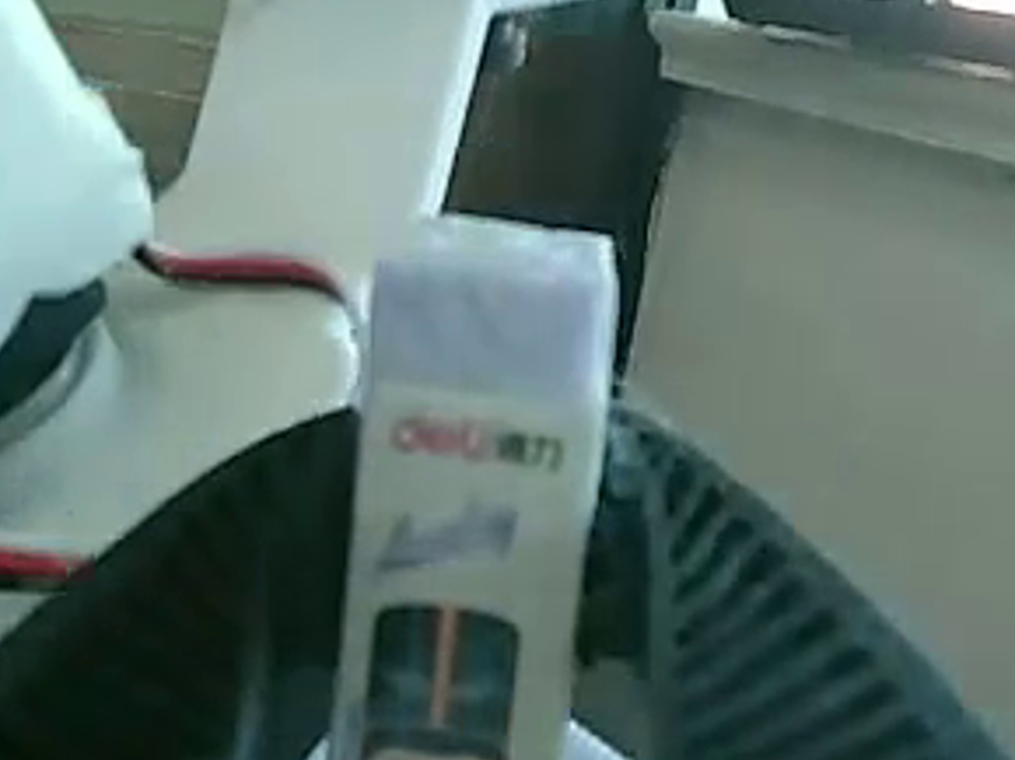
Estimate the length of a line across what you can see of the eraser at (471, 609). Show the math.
Actual size ≈ 1.6 cm
Edge pixels: (347, 598), (577, 619)
Size in pixels = √((577 - 347)² + (619 - 598)²) = 231 px
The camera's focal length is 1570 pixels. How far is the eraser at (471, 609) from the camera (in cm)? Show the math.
Distance from the camera = focal length · actual size / size in pixels = 1570 · 1.6 / 231 = 10.9 cm
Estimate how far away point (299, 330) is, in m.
0.15
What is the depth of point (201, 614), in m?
0.10
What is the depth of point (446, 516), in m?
0.11
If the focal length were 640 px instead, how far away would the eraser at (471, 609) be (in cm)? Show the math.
Distance from the camera = focal length · actual size / size in pixels = 640 · 1.6 / 231 = 4.4 cm
